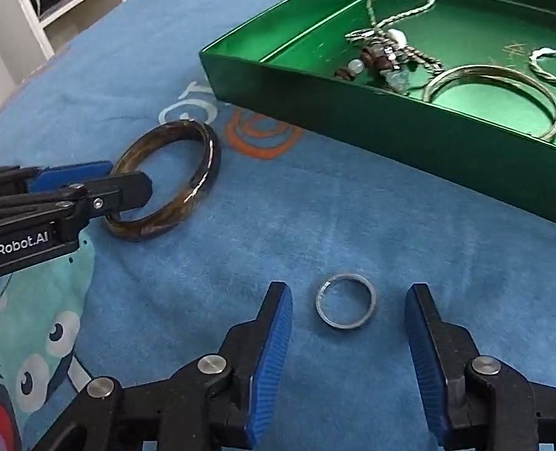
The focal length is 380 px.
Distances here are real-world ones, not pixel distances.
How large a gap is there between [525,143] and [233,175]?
131 millimetres

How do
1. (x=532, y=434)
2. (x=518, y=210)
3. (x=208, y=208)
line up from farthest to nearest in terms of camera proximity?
1. (x=208, y=208)
2. (x=518, y=210)
3. (x=532, y=434)

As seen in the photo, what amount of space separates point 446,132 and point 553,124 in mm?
68

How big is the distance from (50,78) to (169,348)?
47.3cm

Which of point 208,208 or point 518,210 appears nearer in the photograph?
point 518,210

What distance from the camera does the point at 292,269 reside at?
14.3 cm

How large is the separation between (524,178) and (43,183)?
0.756 ft

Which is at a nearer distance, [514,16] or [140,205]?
[140,205]

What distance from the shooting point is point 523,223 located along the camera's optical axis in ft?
0.393

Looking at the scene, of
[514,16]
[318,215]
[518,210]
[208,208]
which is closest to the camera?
[518,210]

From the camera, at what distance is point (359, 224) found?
144 mm

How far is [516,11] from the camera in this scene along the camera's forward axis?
216mm

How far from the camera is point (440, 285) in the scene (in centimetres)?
11.9

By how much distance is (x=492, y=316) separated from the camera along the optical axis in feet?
0.348

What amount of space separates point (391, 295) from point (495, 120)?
0.341 feet

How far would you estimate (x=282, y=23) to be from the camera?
0.237 m

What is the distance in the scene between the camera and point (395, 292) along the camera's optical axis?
0.123 m

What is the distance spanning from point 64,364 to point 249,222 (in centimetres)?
11.6

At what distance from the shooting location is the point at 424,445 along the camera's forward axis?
92 mm

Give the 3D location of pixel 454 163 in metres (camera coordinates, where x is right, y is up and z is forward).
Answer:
(0.068, 0.024, 0.133)

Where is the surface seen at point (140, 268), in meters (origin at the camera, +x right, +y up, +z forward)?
(-0.065, -0.021, 0.170)

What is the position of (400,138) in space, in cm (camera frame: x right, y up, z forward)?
(4.9, 3.5, 14.5)

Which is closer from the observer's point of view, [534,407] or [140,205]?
[534,407]
